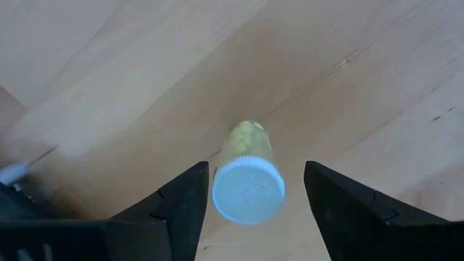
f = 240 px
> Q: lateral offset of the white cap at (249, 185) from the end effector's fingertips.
Best guess: 0.2 inches to the left.
